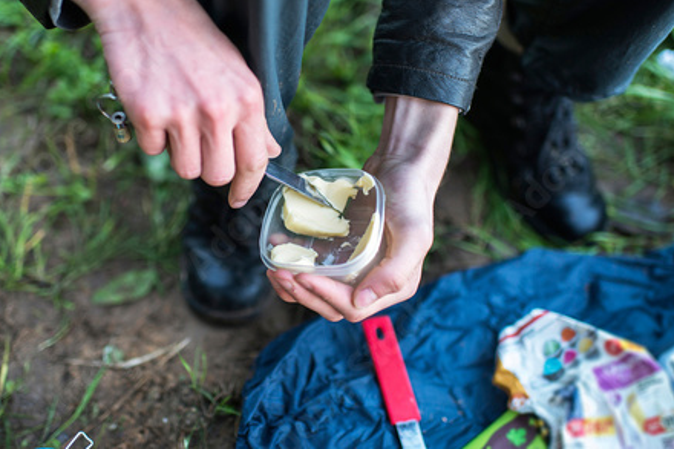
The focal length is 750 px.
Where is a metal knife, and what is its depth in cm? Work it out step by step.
Position in the image: (296, 184)
Edge pixels: (267, 166), (340, 212)
Size in the image = sqrt((340 - 267)^2 + (212 - 166)^2) = 86 px
Physical size: about 7.0 cm
Distance from the camera = focal length * physical size / size in the image = 750 * 7.0 / 86 = 61.0 cm
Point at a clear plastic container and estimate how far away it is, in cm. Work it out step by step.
Position in the image: (331, 245)
Edge pixels: (261, 249), (383, 219)
Size in the image = sqrt((383 - 261)^2 + (249 - 219)^2) = 126 px
Physical size: about 10.2 cm
Distance from the camera = focal length * physical size / size in the image = 750 * 10.2 / 126 = 60.7 cm
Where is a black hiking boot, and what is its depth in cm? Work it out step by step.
Position in the image: (536, 150)
Edge pixels: (487, 54), (581, 238)
Size in the image = sqrt((581 - 487)^2 + (238 - 54)^2) = 207 px
Physical size: about 24.2 cm
Distance from the camera = focal length * physical size / size in the image = 750 * 24.2 / 207 = 87.7 cm
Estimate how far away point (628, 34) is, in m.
0.703
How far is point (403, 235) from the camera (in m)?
0.577
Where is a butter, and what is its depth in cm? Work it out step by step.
Position in the image: (316, 212)
Edge pixels: (284, 222), (356, 193)
Size in the image = sqrt((356 - 284)^2 + (222 - 193)^2) = 78 px
Physical size: about 6.4 cm
Distance from the camera = focal length * physical size / size in the image = 750 * 6.4 / 78 = 61.5 cm
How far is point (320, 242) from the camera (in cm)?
62.4
